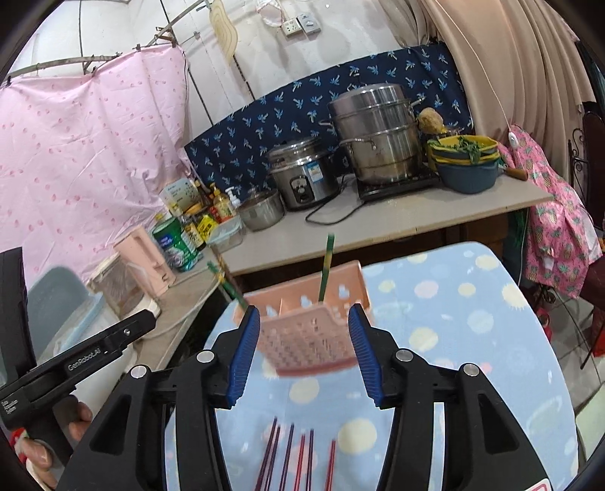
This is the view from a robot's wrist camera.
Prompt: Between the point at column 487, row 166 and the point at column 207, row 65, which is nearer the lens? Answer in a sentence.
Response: In the depth comparison of the point at column 207, row 65 and the point at column 487, row 166, the closer one is the point at column 487, row 166.

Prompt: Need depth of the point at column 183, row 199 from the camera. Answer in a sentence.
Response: The photo places the point at column 183, row 199 at a depth of 1072 mm.

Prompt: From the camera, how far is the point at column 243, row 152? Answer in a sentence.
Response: The point at column 243, row 152 lies at roughly 1083 mm from the camera.

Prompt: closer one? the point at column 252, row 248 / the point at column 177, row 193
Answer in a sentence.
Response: Out of the point at column 252, row 248 and the point at column 177, row 193, closest to the camera is the point at column 252, row 248.

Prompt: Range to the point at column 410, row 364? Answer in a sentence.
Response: The depth at the point at column 410, row 364 is 67 mm.

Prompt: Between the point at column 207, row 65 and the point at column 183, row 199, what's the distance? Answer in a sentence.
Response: Measured point to point, the point at column 207, row 65 and the point at column 183, row 199 are 786 mm apart.

